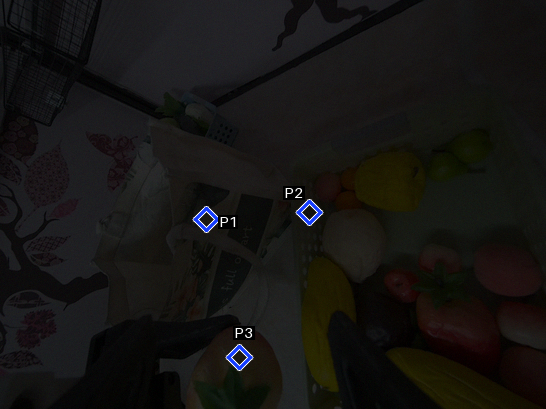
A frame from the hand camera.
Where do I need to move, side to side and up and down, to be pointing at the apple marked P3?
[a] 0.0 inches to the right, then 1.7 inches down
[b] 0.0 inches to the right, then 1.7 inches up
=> a
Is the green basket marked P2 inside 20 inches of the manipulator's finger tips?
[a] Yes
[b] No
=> a
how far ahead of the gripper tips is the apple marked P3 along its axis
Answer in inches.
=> 0.5 inches
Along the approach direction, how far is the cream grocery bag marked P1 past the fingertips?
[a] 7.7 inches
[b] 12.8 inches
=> a
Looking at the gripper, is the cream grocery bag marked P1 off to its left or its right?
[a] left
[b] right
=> a
